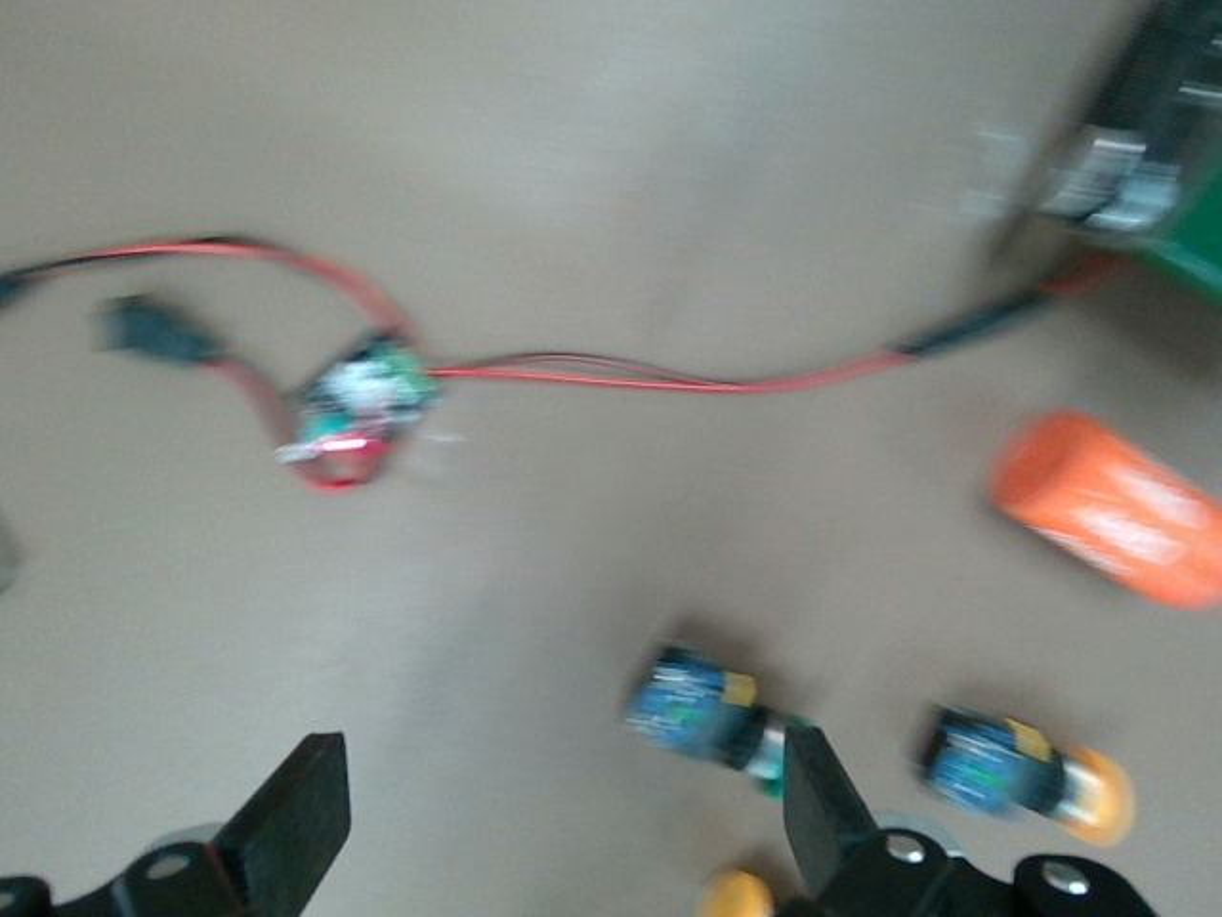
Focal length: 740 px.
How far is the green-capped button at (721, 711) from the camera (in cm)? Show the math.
Actual size ≈ 4.0 cm
Opposite edges: (700, 759), (738, 673)
Size in pixels = √((738 - 700)² + (759 - 673)²) = 94 px
Distance from the camera = focal length × actual size / size in pixels = 740 × 4.0 / 94 = 31.5 cm
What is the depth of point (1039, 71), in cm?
27.1
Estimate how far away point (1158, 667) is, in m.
0.335
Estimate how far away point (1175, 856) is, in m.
0.360
